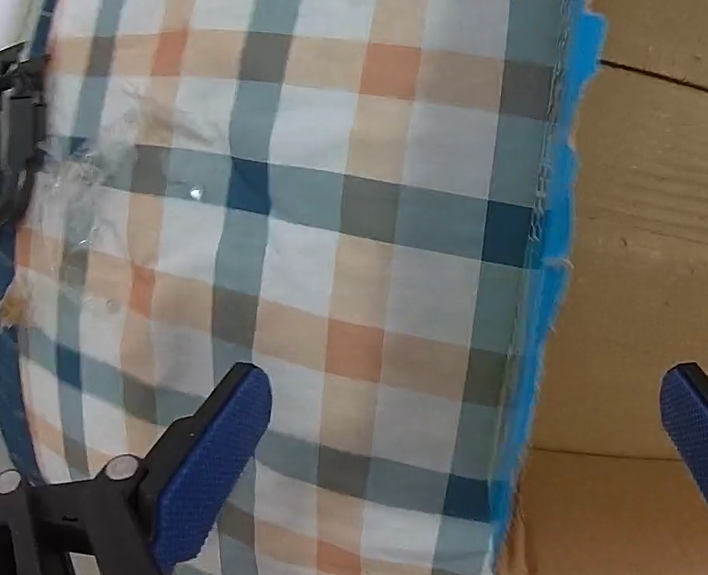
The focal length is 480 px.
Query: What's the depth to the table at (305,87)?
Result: 24.5 centimetres
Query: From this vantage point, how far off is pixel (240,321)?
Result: 27.3 centimetres
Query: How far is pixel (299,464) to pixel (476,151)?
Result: 20.6 centimetres
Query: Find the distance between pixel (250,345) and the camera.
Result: 27.3 centimetres
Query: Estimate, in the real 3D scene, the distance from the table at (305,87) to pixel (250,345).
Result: 14.8 centimetres
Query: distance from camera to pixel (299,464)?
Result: 27.4 centimetres
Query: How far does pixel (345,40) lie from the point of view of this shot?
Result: 23.6 centimetres
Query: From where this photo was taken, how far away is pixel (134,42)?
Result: 27.4 centimetres
